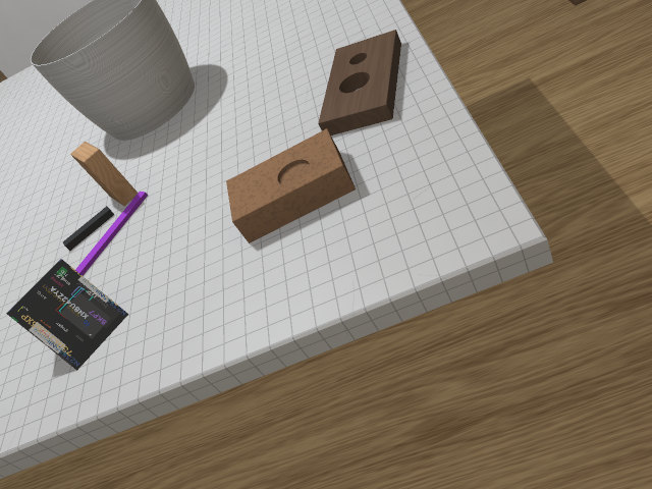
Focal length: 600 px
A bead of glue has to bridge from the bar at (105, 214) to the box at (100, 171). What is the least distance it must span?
approximately 0.5 inches

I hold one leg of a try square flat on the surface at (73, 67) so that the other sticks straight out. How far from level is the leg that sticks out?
approximately 1 degree

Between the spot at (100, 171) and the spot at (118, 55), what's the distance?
approximately 6.0 inches

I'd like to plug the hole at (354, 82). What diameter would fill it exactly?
approximately 1.4 inches

